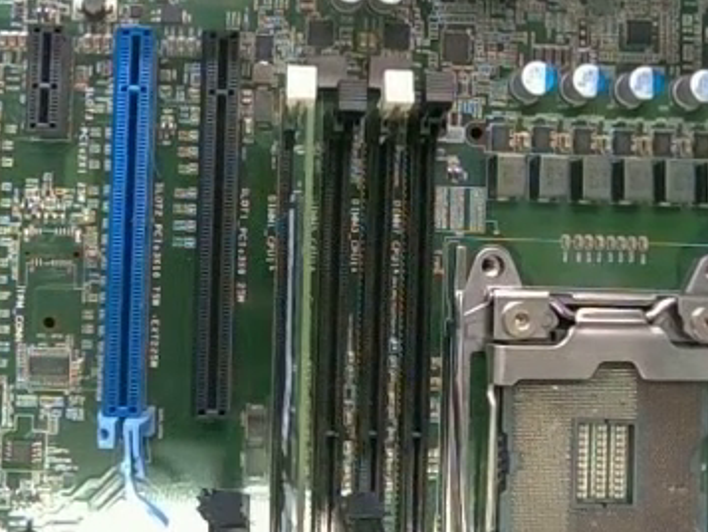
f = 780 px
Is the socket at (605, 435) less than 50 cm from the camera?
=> Yep
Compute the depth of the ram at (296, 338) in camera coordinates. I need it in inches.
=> 7.4 in
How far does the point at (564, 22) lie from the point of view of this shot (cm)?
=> 20.1 cm
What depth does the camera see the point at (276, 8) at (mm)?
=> 189 mm
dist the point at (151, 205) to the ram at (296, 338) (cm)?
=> 4.7 cm
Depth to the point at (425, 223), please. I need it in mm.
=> 193 mm
